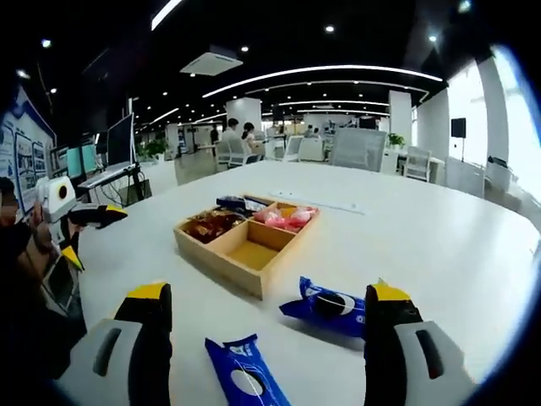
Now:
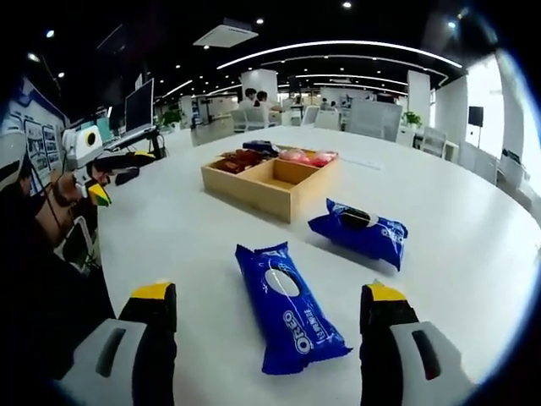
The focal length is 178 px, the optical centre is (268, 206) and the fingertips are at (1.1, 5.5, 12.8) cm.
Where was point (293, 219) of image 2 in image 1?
[266, 297]
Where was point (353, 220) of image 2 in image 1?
[327, 305]
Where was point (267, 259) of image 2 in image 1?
[233, 358]
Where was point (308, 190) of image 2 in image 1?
[282, 263]
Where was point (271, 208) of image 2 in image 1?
[243, 283]
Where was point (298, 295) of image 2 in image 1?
[262, 393]
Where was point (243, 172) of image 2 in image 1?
[214, 240]
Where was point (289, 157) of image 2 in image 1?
[264, 219]
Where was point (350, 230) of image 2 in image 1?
[323, 317]
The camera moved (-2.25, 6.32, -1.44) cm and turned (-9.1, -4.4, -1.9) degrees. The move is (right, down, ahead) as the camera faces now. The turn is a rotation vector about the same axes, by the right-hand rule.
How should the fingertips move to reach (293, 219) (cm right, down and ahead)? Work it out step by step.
Same point in image 1: (266, 297)
Lens distortion: too large to triangulate
Depth ≈ 24.4 cm
Right of the camera = (x − centre x) × depth ÷ focal length = (293 − 268) × 24.4 ÷ 178 = 3.4 cm
Down from the camera = (y − centre y) × depth ÷ focal length = (219 − 206) × 24.4 ÷ 178 = 1.8 cm
Offset = (right, down, depth) − fingertips = (3.4, 1.8, 24.4) − (1.1, 5.5, 12.8) = (2.3, -3.7, 11.6) cm
Would closing now pinch that exact spot? no
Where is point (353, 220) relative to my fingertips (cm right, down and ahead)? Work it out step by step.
Same point in image 1: (327, 305)
Lens distortion: too large to triangulate
Depth ≈ 17.0 cm
Right of the camera ≈ 8.8 cm
Down from the camera ≈ 1.5 cm
Offset = (right, down, depth) − fingertips = (8.8, 1.5, 17.0) − (1.1, 5.5, 12.8) = (7.7, -4.0, 4.2) cm
Would closing now pinch that exact spot? no
